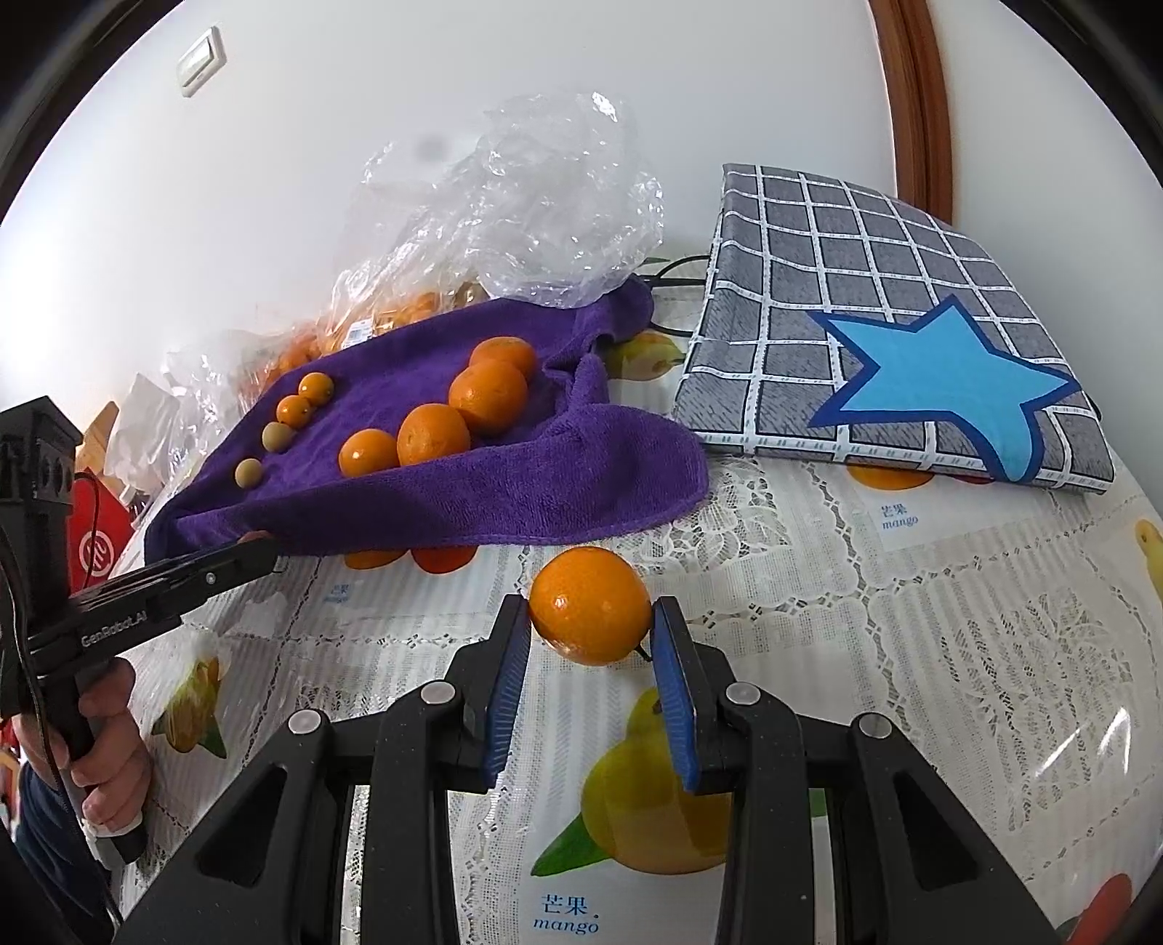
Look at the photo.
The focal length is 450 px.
With the blue star as the reference, the orange seen at (587, 598) lies to the left in the picture.
The horizontal direction the purple towel seen at (583, 467) must move in the image to reach the blue star is right.
the depth move for the purple towel seen at (583, 467) to reach the orange seen at (587, 598), relative to the camera, is closer
